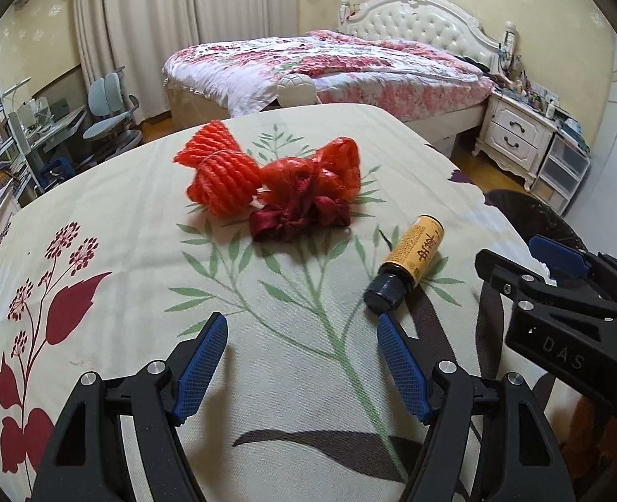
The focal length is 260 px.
less depth (the floral tablecloth near <137, 216> vs the dark red scrunchie near <298, 220>): dark red scrunchie
less depth (the yellow label near <410, 262> vs the surface at <484, 236>): yellow label near <410, 262>
less depth (the surface at <206, 171> vs the surface at <460, 82>): surface at <206, 171>
